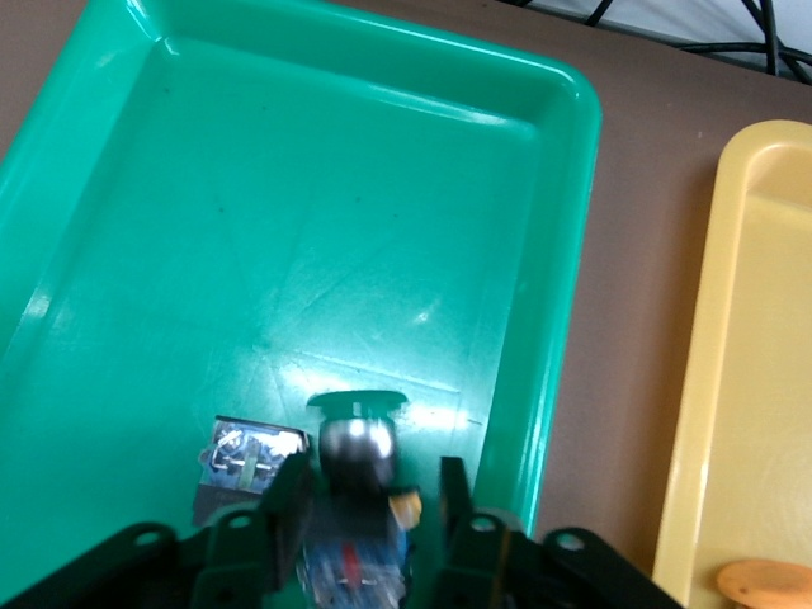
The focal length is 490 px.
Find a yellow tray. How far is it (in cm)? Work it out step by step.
Pixel: (740, 482)
Opposite edges: (733, 138), (733, 560)
Size in pixels = 560 − 138 = 422 px
Actual size ≈ 19.1 cm
Distance from the camera = focal length × actual size / size in pixels = 490 × 19.1 / 422 = 22.2 cm
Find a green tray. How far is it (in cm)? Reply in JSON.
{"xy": [272, 203], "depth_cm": 23.9}
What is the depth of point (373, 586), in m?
0.157
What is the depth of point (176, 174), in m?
0.240
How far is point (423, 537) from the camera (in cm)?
20.4
